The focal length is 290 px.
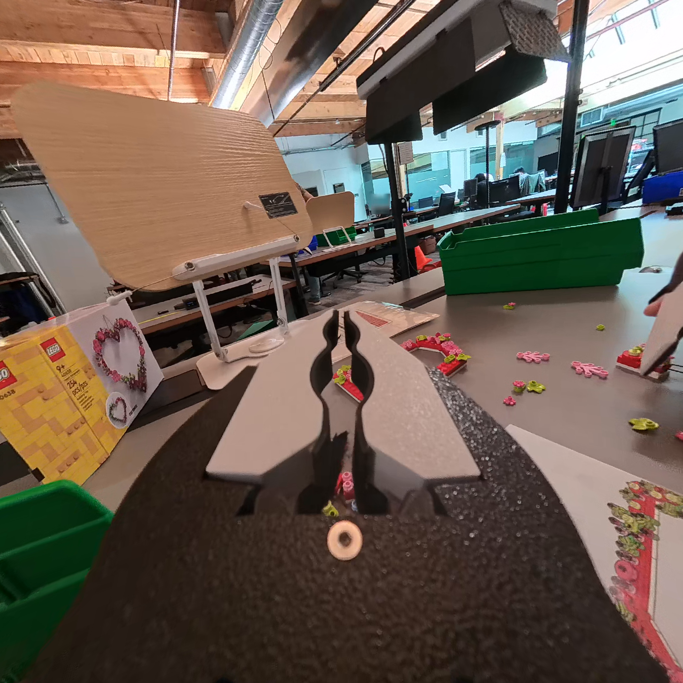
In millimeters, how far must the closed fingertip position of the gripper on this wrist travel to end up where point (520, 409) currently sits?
207

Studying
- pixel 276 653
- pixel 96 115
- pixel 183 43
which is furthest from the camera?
pixel 183 43

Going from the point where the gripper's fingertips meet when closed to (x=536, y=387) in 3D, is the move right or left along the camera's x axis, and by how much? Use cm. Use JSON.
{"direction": "right", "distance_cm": 18.7}

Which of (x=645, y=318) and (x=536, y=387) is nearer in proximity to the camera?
(x=536, y=387)

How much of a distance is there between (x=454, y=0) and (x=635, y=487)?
583 mm

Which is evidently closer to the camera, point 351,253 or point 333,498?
point 333,498

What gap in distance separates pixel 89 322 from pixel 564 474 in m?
0.48

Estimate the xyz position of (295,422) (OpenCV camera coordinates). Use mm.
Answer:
(-12, 21, 76)

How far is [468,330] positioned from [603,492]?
267 millimetres

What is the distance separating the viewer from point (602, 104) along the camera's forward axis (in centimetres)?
497.7

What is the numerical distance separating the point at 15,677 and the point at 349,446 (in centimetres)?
21.8

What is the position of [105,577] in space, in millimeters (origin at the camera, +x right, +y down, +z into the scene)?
(-40, 40, 48)

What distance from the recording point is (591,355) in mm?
309

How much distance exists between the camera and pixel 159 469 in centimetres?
6.5

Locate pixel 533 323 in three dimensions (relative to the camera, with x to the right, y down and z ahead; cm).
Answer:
(26.8, -2.5, 40.0)

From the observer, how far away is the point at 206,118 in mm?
428

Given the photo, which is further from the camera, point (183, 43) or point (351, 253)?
point (183, 43)

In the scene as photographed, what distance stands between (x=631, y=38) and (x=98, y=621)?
7.92 m

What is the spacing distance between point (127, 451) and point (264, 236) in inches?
13.61

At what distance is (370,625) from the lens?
0.134 ft

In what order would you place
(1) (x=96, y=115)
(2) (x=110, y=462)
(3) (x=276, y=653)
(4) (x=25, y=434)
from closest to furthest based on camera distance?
(3) (x=276, y=653) < (4) (x=25, y=434) < (2) (x=110, y=462) < (1) (x=96, y=115)

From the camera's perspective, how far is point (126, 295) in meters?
0.32

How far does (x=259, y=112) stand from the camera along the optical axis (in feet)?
13.73

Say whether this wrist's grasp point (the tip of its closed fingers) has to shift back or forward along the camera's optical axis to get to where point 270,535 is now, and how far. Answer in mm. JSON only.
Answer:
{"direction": "back", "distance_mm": 102}

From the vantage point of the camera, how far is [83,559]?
14.1 centimetres

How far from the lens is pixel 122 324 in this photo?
40.1 cm

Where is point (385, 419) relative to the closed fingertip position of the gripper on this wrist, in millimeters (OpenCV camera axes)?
(12, 36, -75)
